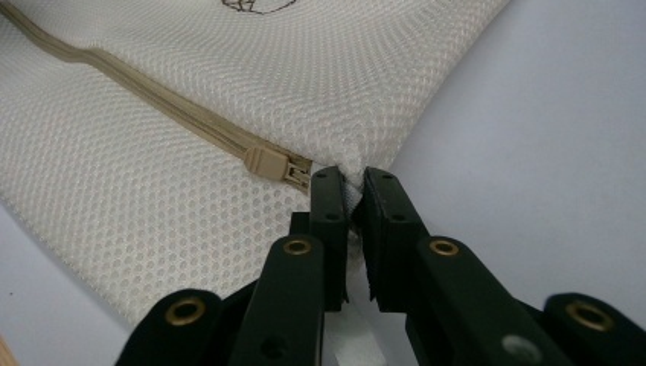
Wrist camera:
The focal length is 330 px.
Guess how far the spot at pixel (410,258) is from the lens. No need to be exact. about 7 cm
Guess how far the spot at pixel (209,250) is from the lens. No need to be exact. about 12 cm
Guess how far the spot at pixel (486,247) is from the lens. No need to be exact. about 13 cm
